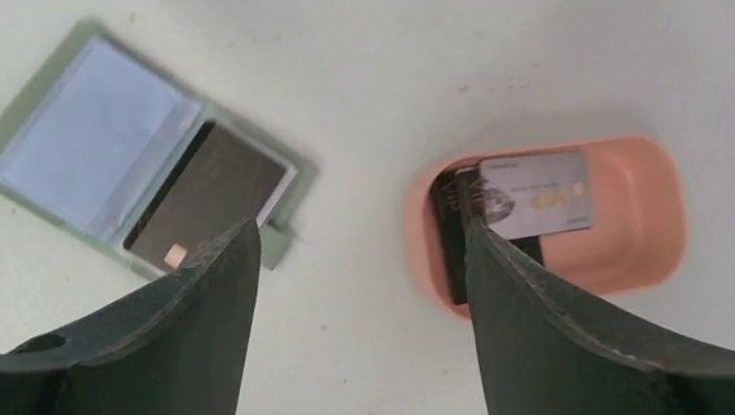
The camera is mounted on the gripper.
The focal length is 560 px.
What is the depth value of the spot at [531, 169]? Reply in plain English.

The distance between the camera and the spot at [531, 169] comes out to 14.8 inches.

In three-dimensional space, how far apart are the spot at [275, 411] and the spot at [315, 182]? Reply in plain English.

Straight-line distance, the spot at [275, 411] to the spot at [315, 182]: 5.4 inches.

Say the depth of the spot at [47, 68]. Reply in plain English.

From the lens, the spot at [47, 68] is about 12.0 inches away.

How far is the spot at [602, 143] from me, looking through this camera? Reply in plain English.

The spot at [602, 143] is at a depth of 14.6 inches.

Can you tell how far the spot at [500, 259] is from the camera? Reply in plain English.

From the lens, the spot at [500, 259] is about 4.5 inches away.

